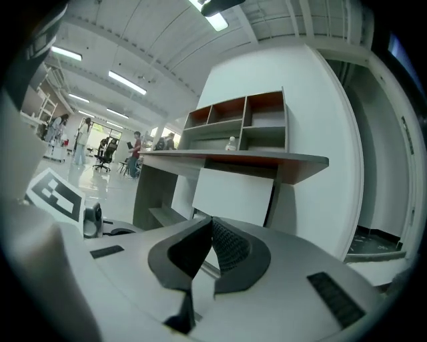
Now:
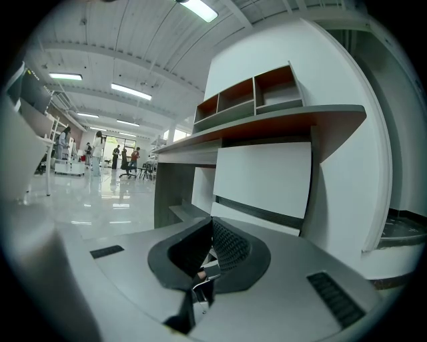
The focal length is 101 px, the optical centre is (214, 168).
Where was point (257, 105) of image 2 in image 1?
[245, 125]
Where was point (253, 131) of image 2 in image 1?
[231, 159]
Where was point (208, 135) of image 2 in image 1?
[194, 154]
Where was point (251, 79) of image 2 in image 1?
[244, 98]
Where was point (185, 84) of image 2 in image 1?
[181, 85]
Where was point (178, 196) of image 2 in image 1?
[158, 199]
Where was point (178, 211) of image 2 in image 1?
[157, 214]
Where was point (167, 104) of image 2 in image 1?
[161, 102]
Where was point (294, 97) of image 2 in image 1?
[280, 122]
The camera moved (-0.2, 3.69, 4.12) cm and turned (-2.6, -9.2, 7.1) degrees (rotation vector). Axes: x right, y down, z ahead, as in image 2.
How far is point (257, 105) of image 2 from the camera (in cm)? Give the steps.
In image 1: (245, 125)
Lens distortion: too large to triangulate
Estimated depth ≈ 49.1 cm
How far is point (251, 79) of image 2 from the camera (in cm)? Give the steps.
In image 1: (244, 98)
Lens distortion: too large to triangulate
Estimated depth ≈ 52.7 cm
